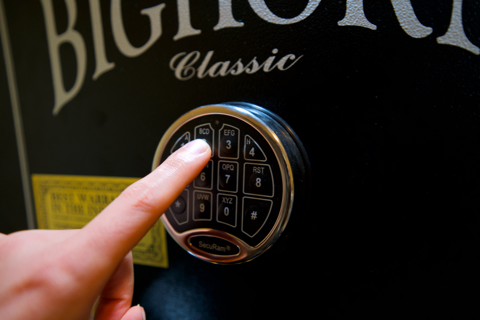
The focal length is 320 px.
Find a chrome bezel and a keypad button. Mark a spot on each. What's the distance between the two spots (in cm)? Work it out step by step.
Chrome bezel: at (284, 165), depth ≈ 15.1 cm
Keypad button: at (254, 214), depth ≈ 15.7 cm
Gap across the image ≈ 2.8 cm
Depth gap = 15.7 - 15.1 = 0.6 cm
Total distance = √(gap across the image² + depth gap²) = √(2.8² + 0.6²) = 2.9 cm
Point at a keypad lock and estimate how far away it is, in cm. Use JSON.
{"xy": [234, 181], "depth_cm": 16.1}
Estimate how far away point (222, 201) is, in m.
0.164
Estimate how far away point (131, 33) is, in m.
0.198
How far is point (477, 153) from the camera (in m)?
0.143
